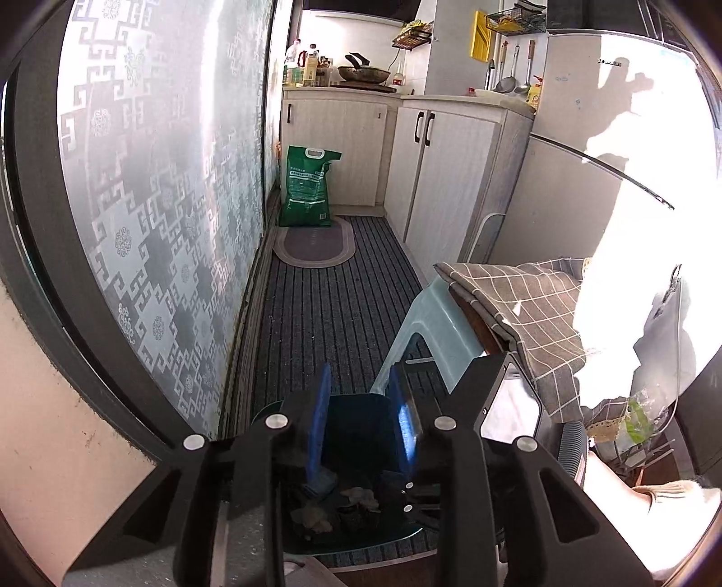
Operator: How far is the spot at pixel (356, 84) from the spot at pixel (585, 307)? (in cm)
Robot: 137.2
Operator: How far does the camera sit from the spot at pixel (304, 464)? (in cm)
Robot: 6.5
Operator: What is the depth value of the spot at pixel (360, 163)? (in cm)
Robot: 135.0
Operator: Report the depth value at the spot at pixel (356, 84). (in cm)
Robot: 108.2
